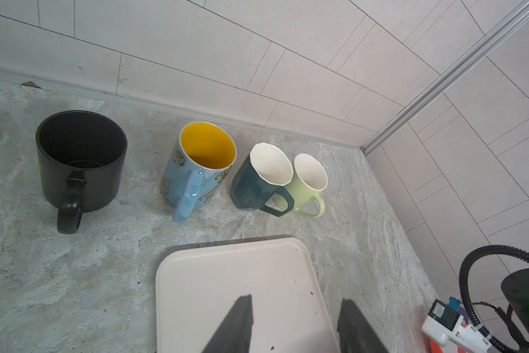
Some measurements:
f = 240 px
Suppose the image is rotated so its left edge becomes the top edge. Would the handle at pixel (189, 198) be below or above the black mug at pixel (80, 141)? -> below
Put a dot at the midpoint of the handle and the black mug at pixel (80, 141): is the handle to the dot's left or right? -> right
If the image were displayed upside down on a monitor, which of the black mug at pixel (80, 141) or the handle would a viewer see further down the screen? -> the black mug
